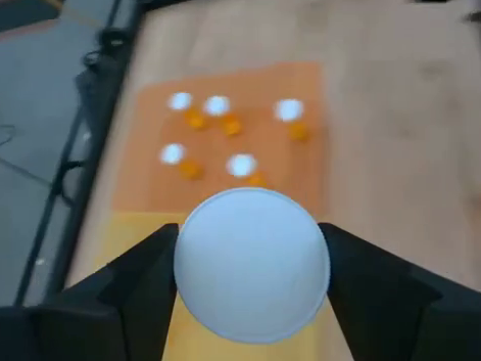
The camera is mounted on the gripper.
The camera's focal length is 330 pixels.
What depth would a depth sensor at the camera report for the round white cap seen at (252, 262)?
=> about 8.8 centimetres
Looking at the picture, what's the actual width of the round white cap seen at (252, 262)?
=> about 4.2 centimetres
